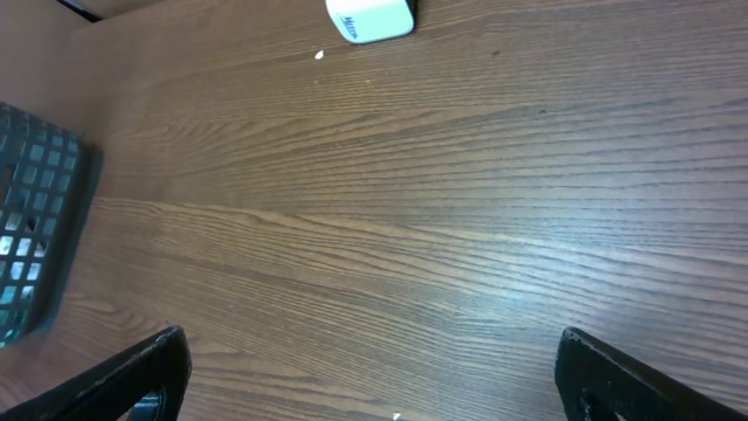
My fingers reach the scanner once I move zero centimetres to the left, nine centimetres up and thirty-nine centimetres forward.
